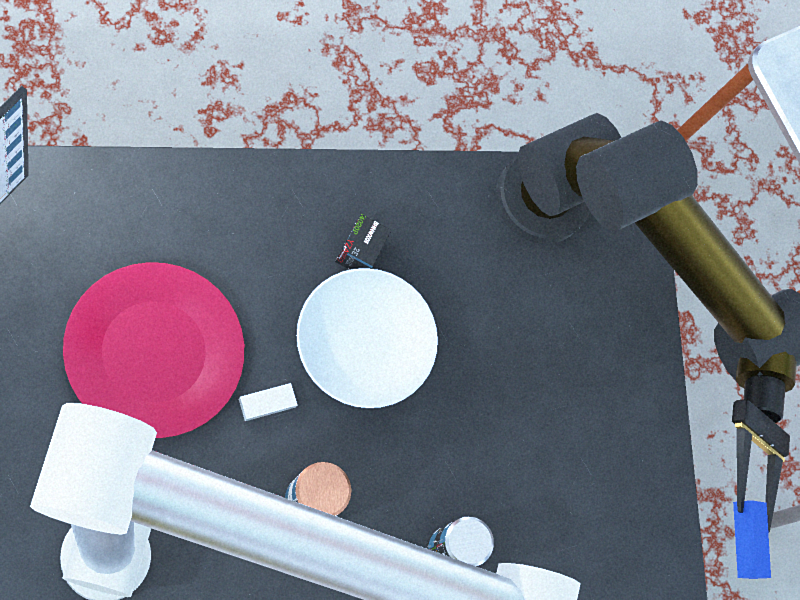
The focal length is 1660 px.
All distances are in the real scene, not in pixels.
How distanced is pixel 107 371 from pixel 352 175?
45.5 centimetres

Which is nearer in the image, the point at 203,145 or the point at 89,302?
the point at 89,302

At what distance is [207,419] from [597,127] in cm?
66.6

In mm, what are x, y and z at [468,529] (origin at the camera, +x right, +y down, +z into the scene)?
(90, 303, 2191)

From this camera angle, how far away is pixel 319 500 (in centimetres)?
217.2

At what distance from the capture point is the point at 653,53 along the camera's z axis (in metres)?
3.299

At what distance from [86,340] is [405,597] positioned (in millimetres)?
802

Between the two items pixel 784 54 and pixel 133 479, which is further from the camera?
pixel 784 54

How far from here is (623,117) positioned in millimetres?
3251

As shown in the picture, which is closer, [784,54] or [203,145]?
[784,54]

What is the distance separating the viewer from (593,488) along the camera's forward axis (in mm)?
2369

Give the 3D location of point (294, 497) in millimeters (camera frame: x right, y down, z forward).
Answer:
(-139, 260, 2187)

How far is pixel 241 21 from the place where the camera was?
313.5 centimetres

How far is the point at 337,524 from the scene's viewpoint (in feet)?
5.249

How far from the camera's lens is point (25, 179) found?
230.9 centimetres

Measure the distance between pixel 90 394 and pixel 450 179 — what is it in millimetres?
611

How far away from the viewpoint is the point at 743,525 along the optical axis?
2.257 metres
